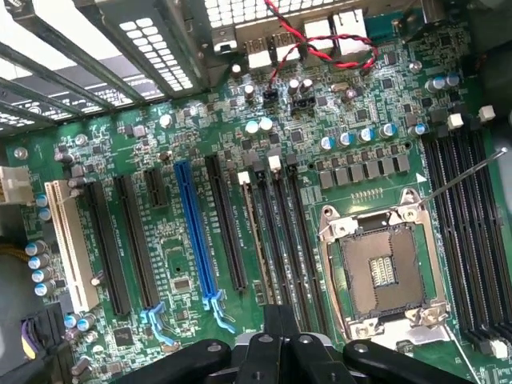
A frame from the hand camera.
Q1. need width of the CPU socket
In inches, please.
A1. 3.1 in

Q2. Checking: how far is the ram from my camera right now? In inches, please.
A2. 8.3 in

